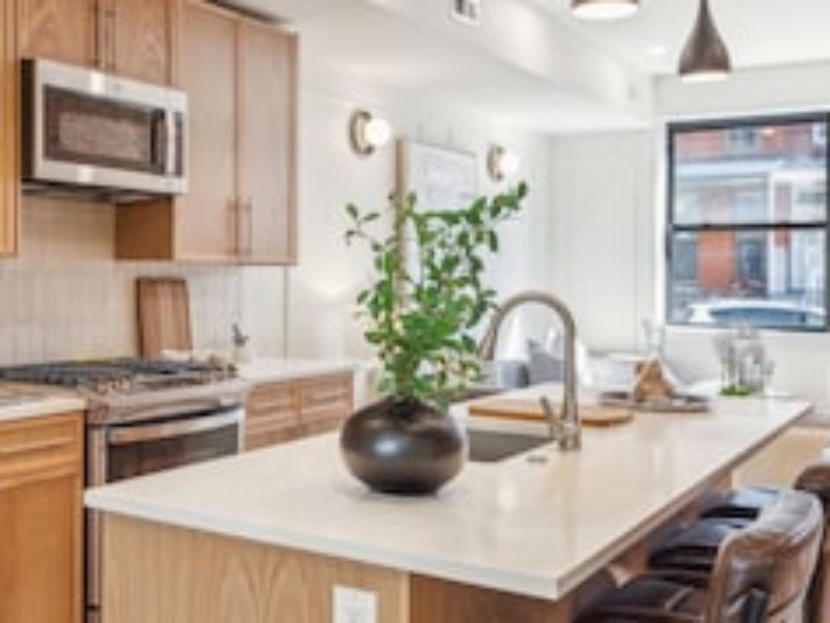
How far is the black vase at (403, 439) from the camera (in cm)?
189.6
